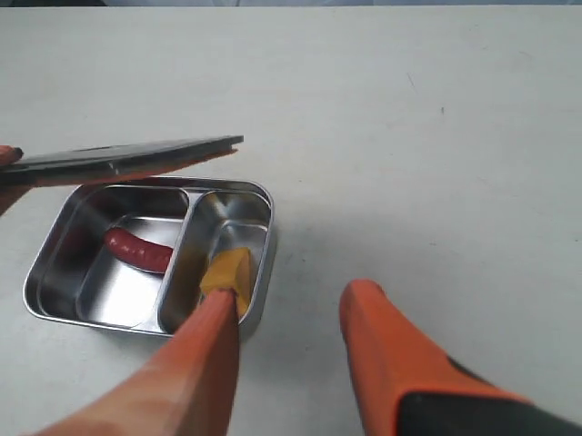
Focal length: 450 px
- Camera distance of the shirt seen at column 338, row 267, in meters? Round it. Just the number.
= not in this picture
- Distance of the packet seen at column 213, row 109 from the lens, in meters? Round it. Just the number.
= not in this picture
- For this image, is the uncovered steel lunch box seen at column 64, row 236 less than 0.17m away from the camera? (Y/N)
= N
